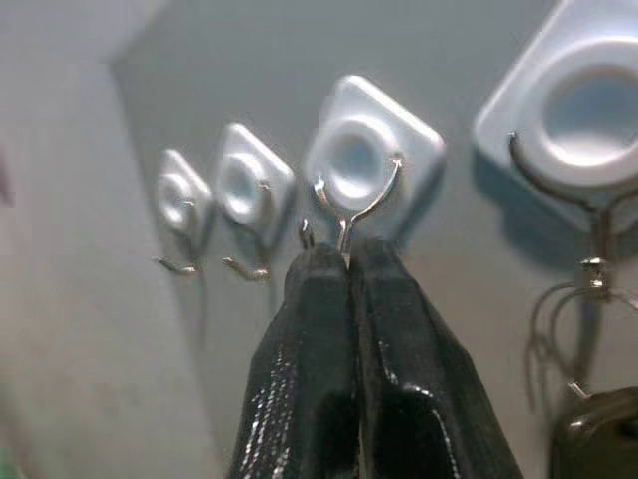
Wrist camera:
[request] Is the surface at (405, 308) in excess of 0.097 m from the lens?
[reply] No.
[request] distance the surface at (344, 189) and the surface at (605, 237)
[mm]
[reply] 71 mm.
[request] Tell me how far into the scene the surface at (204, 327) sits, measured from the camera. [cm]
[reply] 22.6 cm.
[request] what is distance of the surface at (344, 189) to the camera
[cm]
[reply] 12.9 cm.
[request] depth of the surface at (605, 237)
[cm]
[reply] 8.8 cm.
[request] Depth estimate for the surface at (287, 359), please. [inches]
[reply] 2.4 in.
